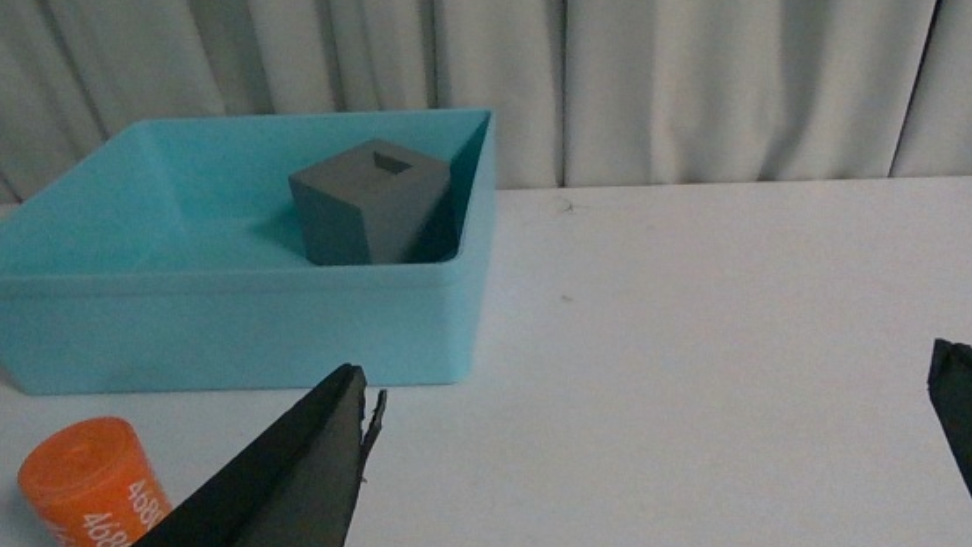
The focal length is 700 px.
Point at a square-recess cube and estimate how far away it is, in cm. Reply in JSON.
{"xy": [373, 203], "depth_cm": 50.5}
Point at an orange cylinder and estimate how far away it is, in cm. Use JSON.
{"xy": [88, 481], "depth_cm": 30.8}
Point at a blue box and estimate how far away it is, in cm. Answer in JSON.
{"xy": [153, 226], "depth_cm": 61.4}
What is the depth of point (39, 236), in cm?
49.4
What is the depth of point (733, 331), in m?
0.506
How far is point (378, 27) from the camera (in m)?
0.598
